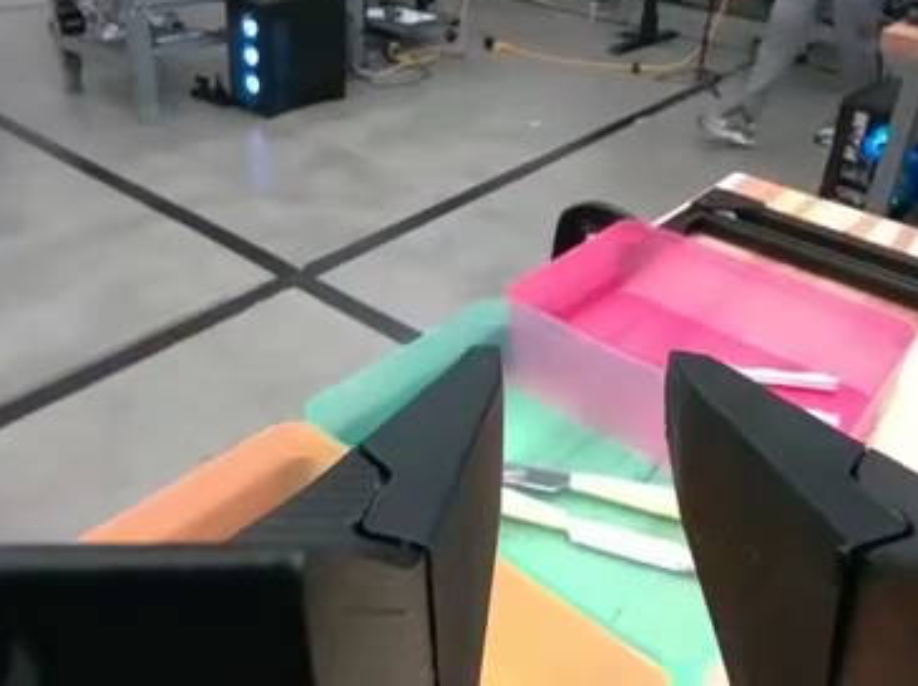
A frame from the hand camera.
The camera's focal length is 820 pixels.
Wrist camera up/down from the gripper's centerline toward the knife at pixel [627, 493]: down
